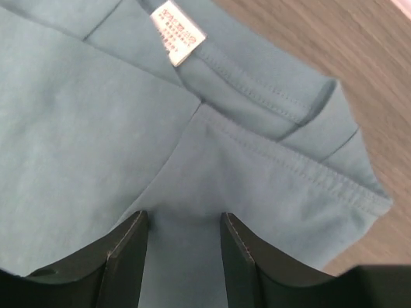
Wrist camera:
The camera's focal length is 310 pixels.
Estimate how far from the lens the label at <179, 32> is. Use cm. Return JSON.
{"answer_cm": 14.6}

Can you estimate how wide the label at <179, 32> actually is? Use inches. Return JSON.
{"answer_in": 0.7}

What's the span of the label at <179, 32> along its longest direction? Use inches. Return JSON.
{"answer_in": 1.0}

